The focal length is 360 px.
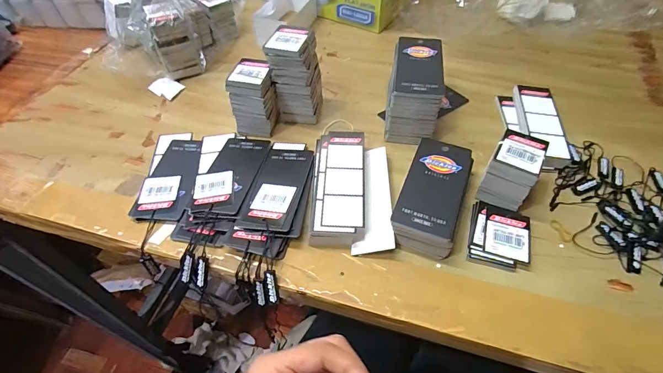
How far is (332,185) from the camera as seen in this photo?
332mm

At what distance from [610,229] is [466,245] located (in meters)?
0.13

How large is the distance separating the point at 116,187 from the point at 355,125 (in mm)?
260

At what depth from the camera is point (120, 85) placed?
460 millimetres

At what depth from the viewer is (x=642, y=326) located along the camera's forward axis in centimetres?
27.1

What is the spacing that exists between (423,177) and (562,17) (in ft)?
1.46

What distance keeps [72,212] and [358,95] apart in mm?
335

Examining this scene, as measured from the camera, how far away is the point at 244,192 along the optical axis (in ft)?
1.10

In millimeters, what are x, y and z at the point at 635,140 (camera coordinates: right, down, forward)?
(331, -50, 390)

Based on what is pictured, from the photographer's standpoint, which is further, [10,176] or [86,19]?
[86,19]

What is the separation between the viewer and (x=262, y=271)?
0.965 feet

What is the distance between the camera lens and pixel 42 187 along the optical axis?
0.36 metres

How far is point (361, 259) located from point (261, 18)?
1.323ft

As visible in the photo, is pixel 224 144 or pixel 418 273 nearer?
pixel 418 273

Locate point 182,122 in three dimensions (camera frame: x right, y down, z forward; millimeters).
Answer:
(-175, -75, 422)

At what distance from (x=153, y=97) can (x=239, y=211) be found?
0.24 metres

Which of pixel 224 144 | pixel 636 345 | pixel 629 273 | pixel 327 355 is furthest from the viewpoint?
pixel 224 144

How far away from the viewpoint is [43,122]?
0.42 m

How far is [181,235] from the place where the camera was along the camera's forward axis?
0.32m

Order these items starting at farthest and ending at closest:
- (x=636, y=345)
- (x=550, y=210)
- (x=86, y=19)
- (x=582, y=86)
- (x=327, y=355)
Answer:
(x=86, y=19) > (x=582, y=86) > (x=550, y=210) > (x=636, y=345) > (x=327, y=355)

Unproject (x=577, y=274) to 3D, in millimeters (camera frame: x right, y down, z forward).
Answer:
(202, 72, 294)

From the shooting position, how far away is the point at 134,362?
3.446ft

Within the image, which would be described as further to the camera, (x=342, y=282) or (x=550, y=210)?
(x=550, y=210)
